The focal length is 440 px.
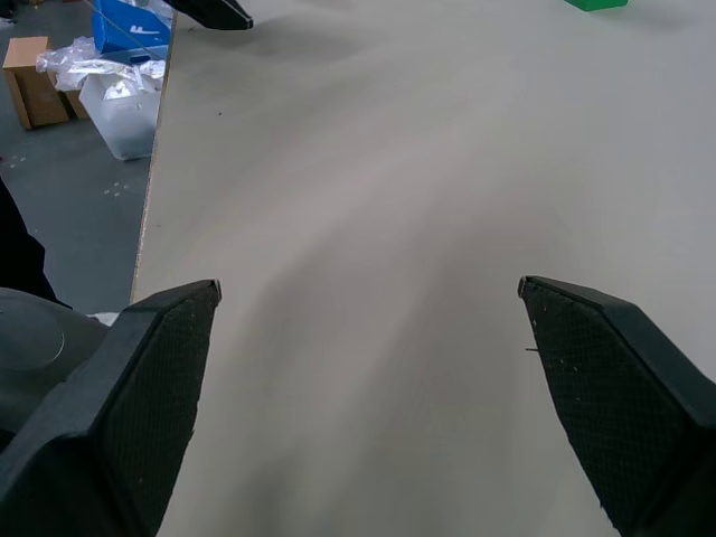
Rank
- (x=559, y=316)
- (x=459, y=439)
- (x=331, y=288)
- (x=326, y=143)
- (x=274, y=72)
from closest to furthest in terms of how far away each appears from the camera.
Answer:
(x=559, y=316)
(x=459, y=439)
(x=331, y=288)
(x=326, y=143)
(x=274, y=72)

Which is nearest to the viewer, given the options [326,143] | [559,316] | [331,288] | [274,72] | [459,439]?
[559,316]

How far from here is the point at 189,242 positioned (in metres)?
0.159

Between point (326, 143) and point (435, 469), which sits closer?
point (435, 469)

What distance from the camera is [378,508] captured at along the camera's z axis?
0.100m

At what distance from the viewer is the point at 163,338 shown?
0.071 metres

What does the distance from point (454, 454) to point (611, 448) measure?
0.142 ft

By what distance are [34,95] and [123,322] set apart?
4.951 feet

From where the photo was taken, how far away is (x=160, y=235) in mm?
161

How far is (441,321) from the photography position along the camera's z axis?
0.132 meters

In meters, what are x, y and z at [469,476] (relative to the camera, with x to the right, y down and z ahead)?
(0.027, 0.048, 0.101)

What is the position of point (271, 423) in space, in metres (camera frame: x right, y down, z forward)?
(-0.020, 0.040, 0.112)

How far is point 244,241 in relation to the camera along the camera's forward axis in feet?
0.520

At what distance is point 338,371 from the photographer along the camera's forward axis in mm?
123

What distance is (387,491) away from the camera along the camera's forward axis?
0.102 meters

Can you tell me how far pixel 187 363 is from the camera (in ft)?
0.265

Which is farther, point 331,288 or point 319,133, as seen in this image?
point 319,133

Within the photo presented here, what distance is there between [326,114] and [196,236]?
0.311 ft

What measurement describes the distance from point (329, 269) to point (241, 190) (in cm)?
5.7

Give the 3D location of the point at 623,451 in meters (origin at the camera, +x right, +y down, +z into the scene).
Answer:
(0.041, 0.028, 0.066)

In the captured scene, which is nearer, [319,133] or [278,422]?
[278,422]

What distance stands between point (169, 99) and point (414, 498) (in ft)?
0.736
